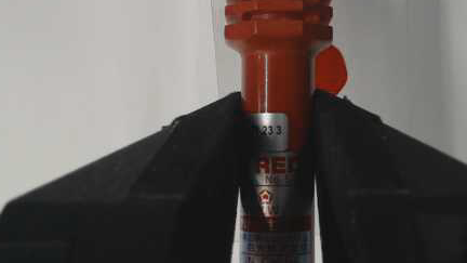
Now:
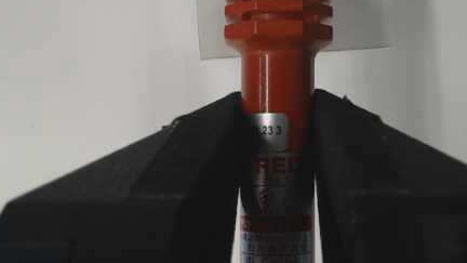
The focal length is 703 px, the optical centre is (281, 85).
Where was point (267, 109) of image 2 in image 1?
moved
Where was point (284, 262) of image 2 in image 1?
moved
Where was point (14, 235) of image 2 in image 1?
on the gripper
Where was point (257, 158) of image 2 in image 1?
moved
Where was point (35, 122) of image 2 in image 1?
out of view
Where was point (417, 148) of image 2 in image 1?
on the gripper
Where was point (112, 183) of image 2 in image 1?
on the gripper
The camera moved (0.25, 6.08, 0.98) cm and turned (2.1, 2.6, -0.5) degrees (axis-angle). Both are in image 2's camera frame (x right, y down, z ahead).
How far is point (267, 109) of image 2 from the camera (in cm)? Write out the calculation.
Match in image 1: it moved, so can't triangulate
Depth by eye ≈ 15.0 cm
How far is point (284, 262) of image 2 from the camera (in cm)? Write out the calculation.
Match in image 1: it moved, so can't triangulate
Depth by eye ≈ 14.7 cm
